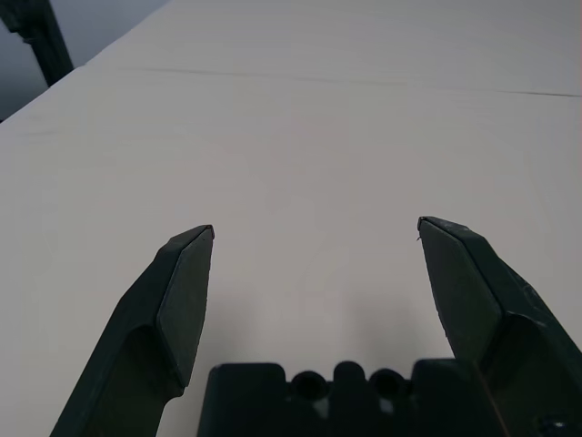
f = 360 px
Could you tell me how far apart the spot at pixel (x=65, y=389) and the spot at pixel (x=412, y=394) really are?
About 13.3 cm.
depth from camera for the spot at pixel (x=442, y=395)
Roughly 6.0 cm.
How far apart are the spot at pixel (x=442, y=395) and the spot at pixel (x=482, y=255) in real space, point to point?
Estimated: 4.2 cm.
For this image, determine the depth of the spot at pixel (x=442, y=352).
15.8 cm.
Work out which of the spot at pixel (x=65, y=389) and the spot at pixel (x=482, y=255) is closer to the camera.
Going with the spot at pixel (x=482, y=255).
Estimate the extra distance from the camera to the spot at pixel (x=185, y=309) compared with the spot at pixel (x=412, y=394).
The gap is 3.3 cm.
what is distance of the spot at pixel (x=512, y=419) to the camera
Approximately 7.3 cm.
